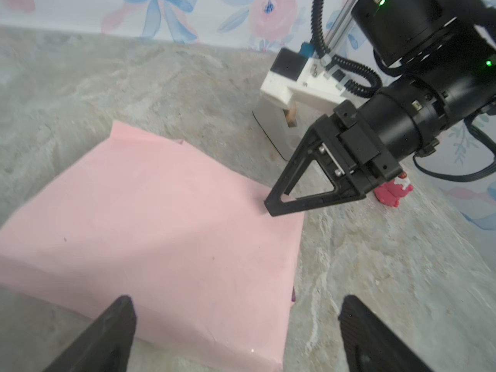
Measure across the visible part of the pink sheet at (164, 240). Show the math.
Physical size ~ 19.9 cm
Edges: (40, 193), (291, 290)
Size in the image = sqrt((291 - 40)**2 + (290 - 193)**2) = 269 px
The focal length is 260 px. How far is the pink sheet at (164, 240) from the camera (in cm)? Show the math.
Depth = focal length * physical size / size in the image = 260 * 19.9 / 269 = 19.2 cm
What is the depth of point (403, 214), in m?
0.451
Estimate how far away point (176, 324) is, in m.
0.164
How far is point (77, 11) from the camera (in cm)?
43.1
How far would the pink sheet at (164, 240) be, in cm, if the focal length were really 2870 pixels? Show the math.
Depth = focal length * physical size / size in the image = 2870 * 19.9 / 269 = 212.3 cm
